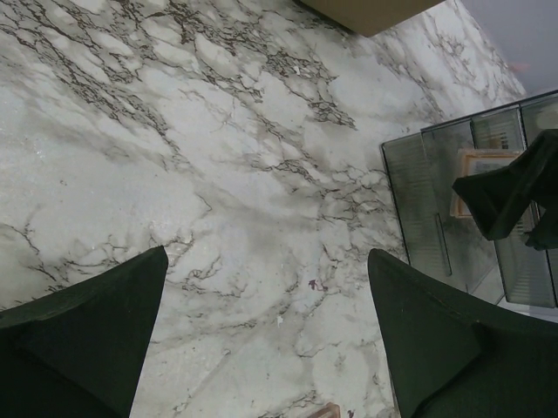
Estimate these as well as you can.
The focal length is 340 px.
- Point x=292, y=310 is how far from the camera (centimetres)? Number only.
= 29.0
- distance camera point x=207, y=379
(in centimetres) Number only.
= 23.7
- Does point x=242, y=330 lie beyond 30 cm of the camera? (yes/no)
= No
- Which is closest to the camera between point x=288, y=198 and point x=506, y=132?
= point x=288, y=198
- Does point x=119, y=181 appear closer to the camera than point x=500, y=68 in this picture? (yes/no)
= Yes
